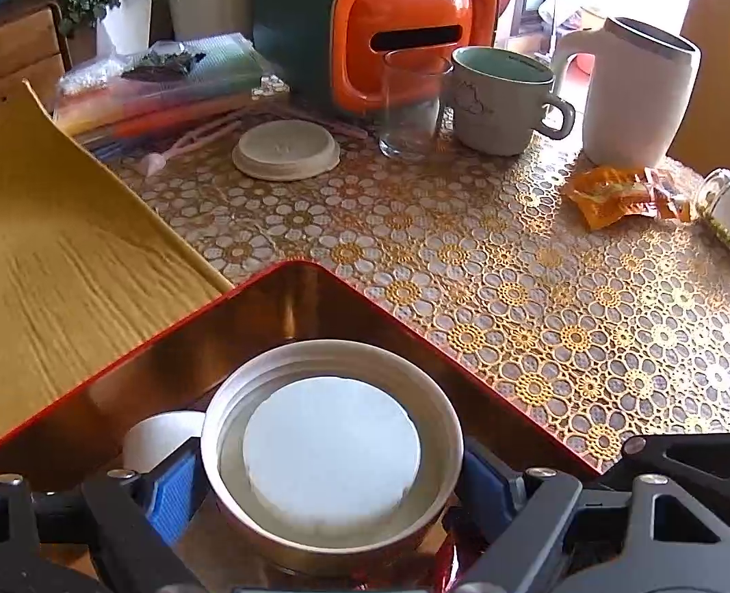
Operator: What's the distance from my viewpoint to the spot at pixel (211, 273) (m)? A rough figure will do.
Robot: Approximately 0.29m.
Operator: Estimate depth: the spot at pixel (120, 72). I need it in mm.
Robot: The depth is 390mm.
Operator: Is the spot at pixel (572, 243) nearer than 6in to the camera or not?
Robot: no
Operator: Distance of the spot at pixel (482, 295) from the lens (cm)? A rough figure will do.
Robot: Around 30cm.
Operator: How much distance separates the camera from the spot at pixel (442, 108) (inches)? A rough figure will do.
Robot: The camera is 15in from the spot at pixel (442, 108).
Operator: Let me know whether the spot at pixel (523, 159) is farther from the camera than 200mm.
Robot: yes
